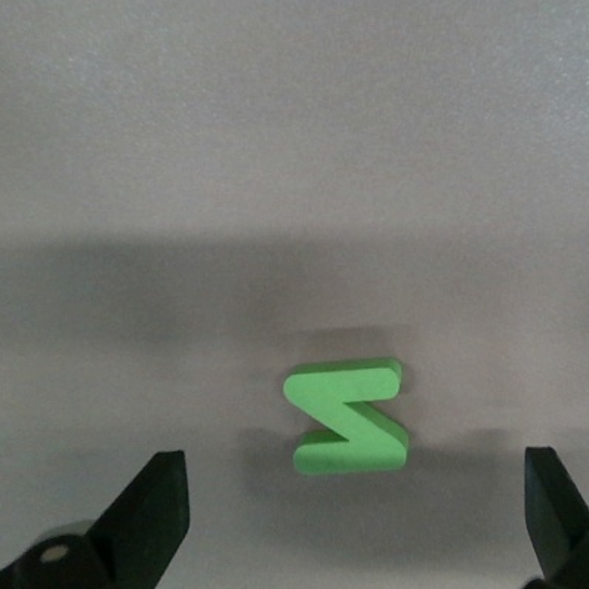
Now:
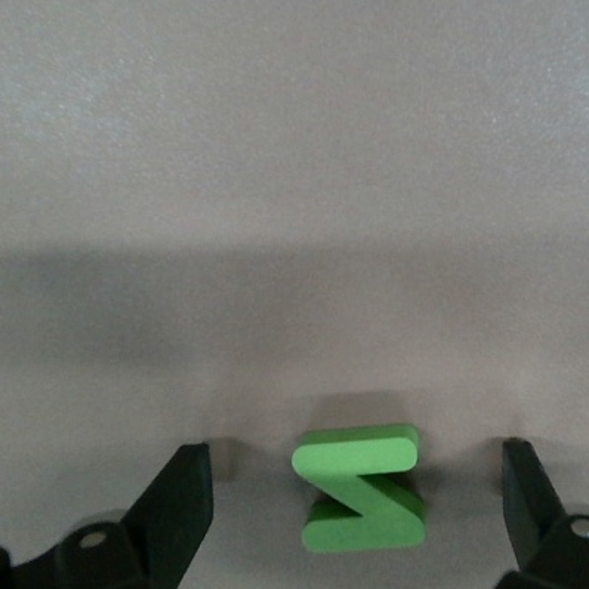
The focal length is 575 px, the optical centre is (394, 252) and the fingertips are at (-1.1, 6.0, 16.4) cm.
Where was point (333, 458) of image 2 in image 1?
[320, 387]
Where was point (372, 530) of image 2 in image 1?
[358, 454]
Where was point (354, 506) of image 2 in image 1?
[341, 432]
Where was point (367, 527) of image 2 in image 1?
[353, 451]
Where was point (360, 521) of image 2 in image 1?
[347, 446]
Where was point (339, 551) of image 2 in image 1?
[328, 473]
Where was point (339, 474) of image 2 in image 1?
[327, 401]
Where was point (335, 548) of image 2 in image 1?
[324, 471]
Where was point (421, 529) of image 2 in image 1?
[403, 453]
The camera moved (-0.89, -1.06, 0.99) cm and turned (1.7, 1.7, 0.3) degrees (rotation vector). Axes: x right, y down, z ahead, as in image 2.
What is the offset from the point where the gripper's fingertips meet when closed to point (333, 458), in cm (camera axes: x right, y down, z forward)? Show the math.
In image 1: (320, 387)
Lens distortion: small
With the camera's turn undone = (320, 387) rotated by (-1.7, -1.7, -0.3) degrees = (303, 406)
Disparity in y = 406 − 458 = -52 px
Pixels from centre = 406 − 252 = 154 px
Depth = (focal length × move down − pixels from centre × move ahead) / disparity = (575 × (-1.06) − 154 × 0.99) / (-52) = (-609.5 − 152.46) / (-52) = -761.96 / (-52) = 14.7 cm
Right of the camera = (x − centre x) × depth / focal length = (333 − 394) × 14.7 / 575 = -1.6 cm
Down from the camera = (y − centre y) × depth / focal length = (458 − 252) × 14.7 / 575 = 5.3 cm
Offset = (right, down, depth) − fingertips = (-1.6, 5.3, 14.7) − (-1.1, 6.0, 16.4) = (-0.5, -0.7, -1.7) cm
Would closing now pinch that exact spot? yes
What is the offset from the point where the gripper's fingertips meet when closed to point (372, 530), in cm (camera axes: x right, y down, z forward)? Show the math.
In image 1: (358, 454)
Lens distortion: small
With the camera's turn undone = (358, 454) rotated by (-1.7, -1.7, -0.3) degrees = (341, 474)
Disparity in y = 474 − 530 = -56 px
Pixels from centre = 474 − 252 = 222 px
Depth = (focal length × move down − pixels from centre × move ahead) / disparity = (575 × (-1.06) − 222 × 0.99) / (-56) = (-609.5 − 219.78) / (-56) = -829.28 / (-56) = 14.8 cm
Right of the camera = (x − centre x) × depth / focal length = (372 − 394) × 14.8 / 575 = -0.6 cm
Down from the camera = (y − centre y) × depth / focal length = (530 − 252) × 14.8 / 575 = 7.2 cm
Offset = (right, down, depth) − fingertips = (-0.6, 7.2, 14.8) − (-1.1, 6.0, 16.4) = (0.5, 1.2, -1.6) cm
Would closing now pinch that exact spot? maybe
